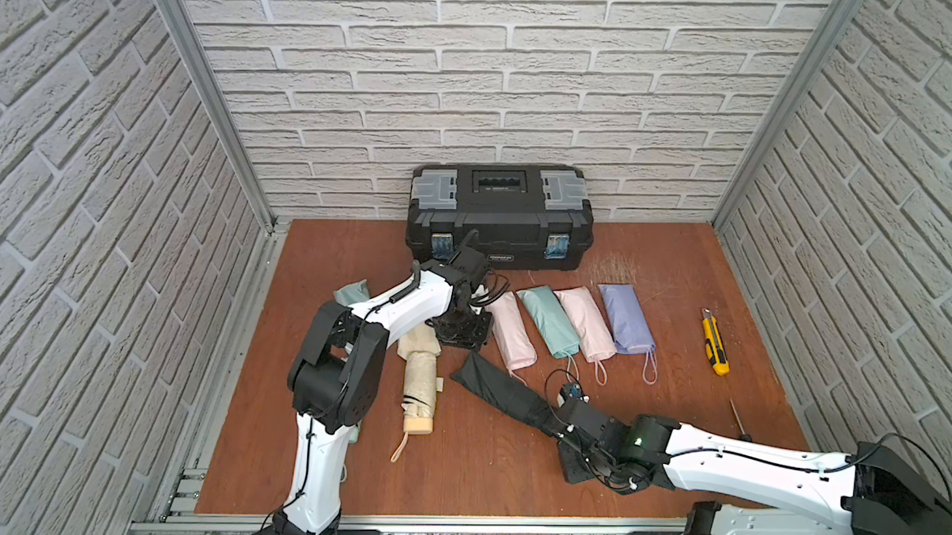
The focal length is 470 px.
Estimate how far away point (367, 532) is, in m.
0.773
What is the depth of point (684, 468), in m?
0.545
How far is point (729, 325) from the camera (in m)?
1.042
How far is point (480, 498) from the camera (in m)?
0.818
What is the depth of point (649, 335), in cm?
99.3
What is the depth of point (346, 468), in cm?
84.0
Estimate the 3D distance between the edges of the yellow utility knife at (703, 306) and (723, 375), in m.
0.158
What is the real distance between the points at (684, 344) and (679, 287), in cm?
16.0
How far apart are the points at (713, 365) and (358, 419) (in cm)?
74.8
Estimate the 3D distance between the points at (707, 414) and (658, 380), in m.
0.105
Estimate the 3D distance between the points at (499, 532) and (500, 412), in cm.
20.1
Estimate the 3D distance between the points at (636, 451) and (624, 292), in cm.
53.3
